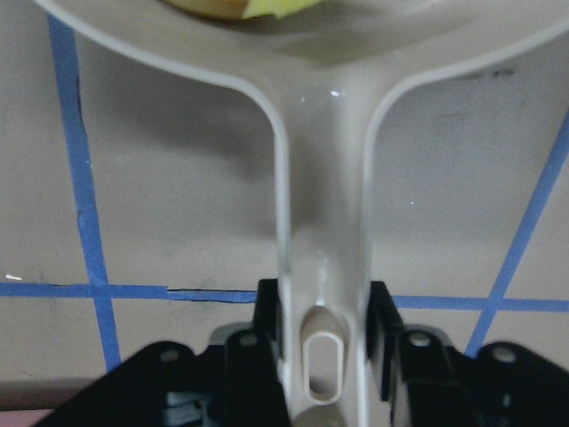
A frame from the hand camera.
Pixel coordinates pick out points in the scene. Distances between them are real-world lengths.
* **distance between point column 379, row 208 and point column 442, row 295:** 7 cm
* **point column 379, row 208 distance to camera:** 23 cm
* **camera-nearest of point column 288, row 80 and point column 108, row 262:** point column 288, row 80
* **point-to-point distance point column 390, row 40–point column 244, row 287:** 15 cm
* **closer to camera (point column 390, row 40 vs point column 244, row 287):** point column 390, row 40
